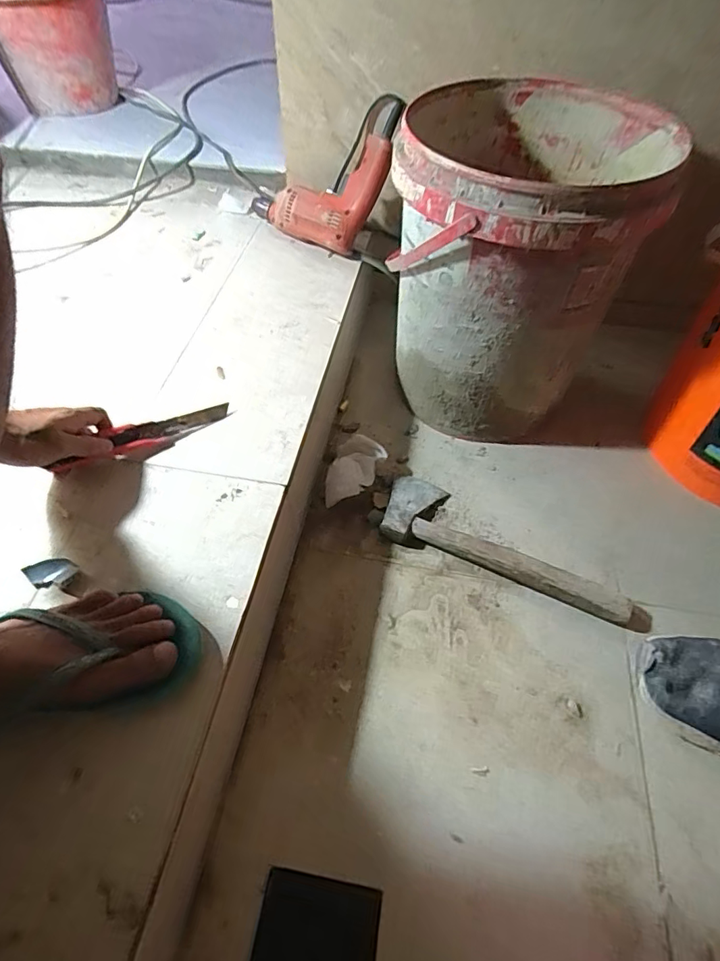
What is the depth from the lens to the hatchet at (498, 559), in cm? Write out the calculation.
Edges: (382, 516), (651, 617)
Real size across the line of sight ≈ 36.1 cm
Size in pixels = sqrt((651 - 382)^2 + (617 - 516)^2) = 287 px
Focal length ≈ 510 px
Depth = focal length * real size / size in pixels = 510 * 36.1 / 287 = 64.1 cm
